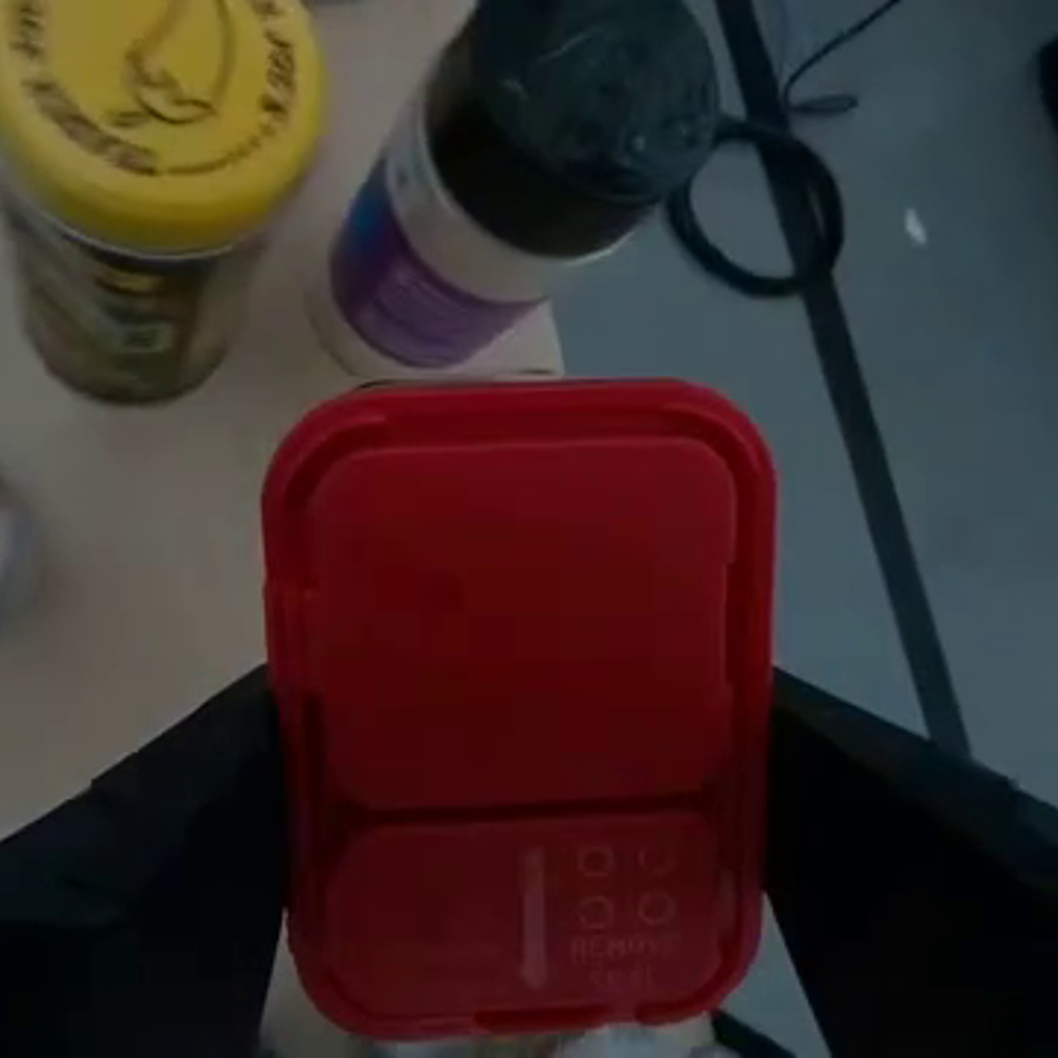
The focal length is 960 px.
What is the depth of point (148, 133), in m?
0.127
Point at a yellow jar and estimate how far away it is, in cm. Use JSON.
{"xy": [142, 180], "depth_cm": 12.7}
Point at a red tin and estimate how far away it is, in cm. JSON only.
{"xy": [515, 692], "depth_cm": 8.7}
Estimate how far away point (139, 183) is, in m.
0.127
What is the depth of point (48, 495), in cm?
21.9
